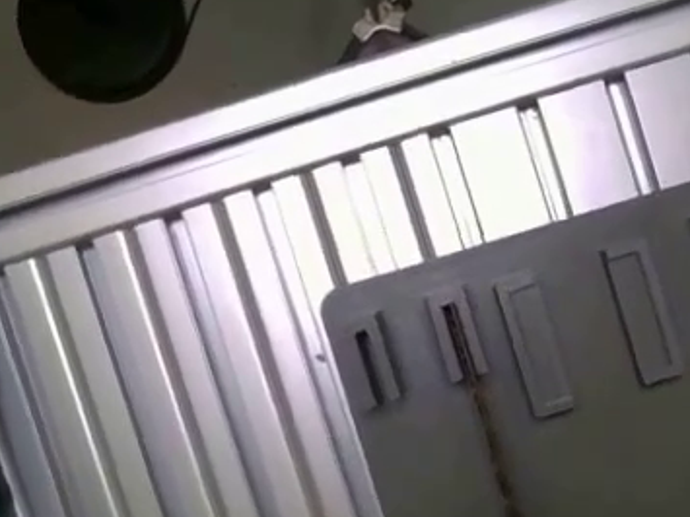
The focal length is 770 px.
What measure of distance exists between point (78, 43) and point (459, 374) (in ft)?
3.441

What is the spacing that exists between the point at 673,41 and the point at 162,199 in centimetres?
22.9

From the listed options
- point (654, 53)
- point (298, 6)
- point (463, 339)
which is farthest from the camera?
point (298, 6)

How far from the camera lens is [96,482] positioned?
34.0 cm

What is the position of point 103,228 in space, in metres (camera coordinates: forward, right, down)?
(0.346, -0.101, -0.012)

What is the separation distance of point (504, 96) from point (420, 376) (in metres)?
0.124

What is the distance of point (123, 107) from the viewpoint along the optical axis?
1203mm

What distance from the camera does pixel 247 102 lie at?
339 millimetres

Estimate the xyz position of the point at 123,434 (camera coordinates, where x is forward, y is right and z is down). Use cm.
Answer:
(33.9, -9.4, 7.6)

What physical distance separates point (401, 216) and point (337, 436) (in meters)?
0.098

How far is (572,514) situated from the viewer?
307 mm

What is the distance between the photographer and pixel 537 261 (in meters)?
0.314

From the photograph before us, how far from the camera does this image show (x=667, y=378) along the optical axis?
0.303 m

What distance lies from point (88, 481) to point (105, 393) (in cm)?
3.9

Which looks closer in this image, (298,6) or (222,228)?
(222,228)

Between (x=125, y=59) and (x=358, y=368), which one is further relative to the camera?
(x=125, y=59)

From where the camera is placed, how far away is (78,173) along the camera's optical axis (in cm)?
34.5

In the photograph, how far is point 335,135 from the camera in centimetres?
33.6

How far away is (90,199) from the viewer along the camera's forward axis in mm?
348

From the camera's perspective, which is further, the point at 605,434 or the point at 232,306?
the point at 232,306

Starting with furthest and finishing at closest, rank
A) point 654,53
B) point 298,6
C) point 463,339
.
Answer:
point 298,6 → point 654,53 → point 463,339

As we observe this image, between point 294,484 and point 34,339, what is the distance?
12.8 cm

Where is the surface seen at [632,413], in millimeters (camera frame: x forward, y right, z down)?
(306, 120, 65)
